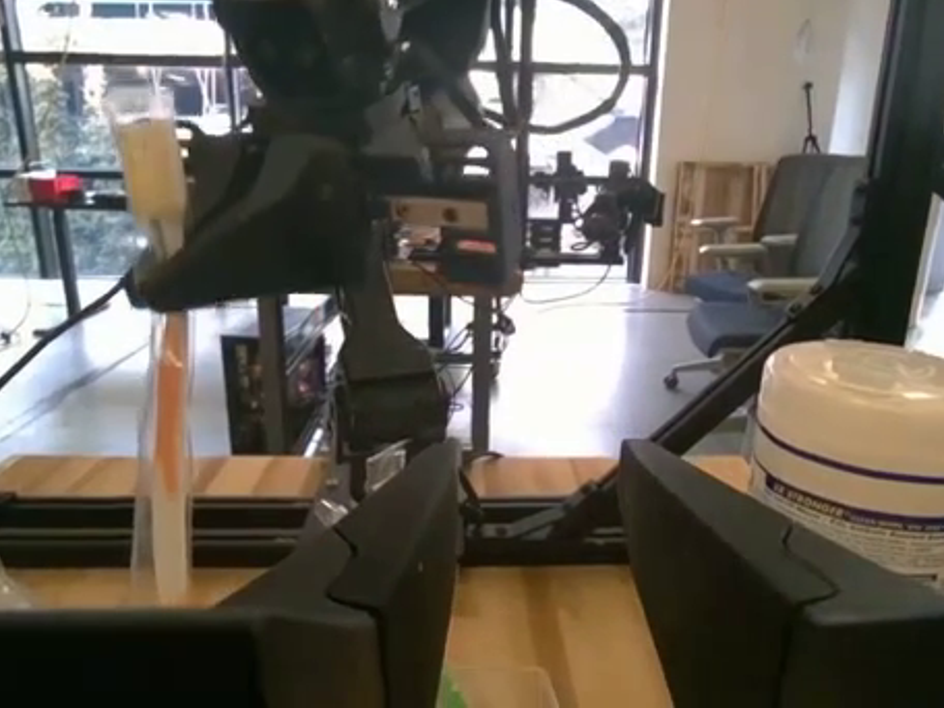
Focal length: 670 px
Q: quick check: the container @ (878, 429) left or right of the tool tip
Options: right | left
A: right
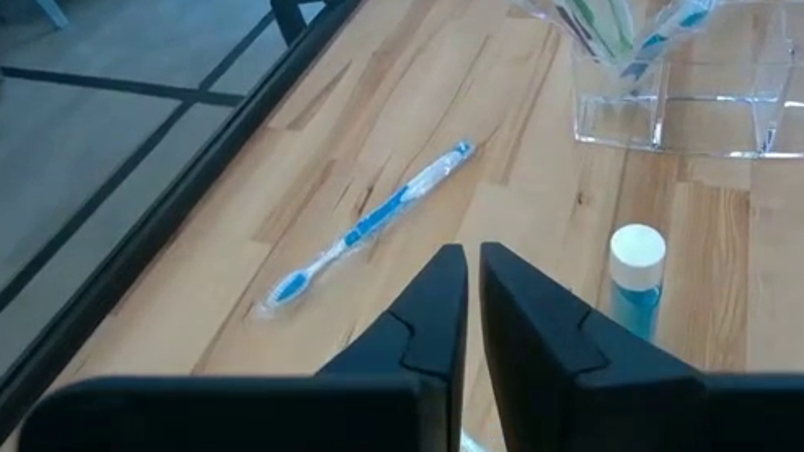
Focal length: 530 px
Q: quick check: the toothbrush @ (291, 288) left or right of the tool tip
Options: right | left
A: left
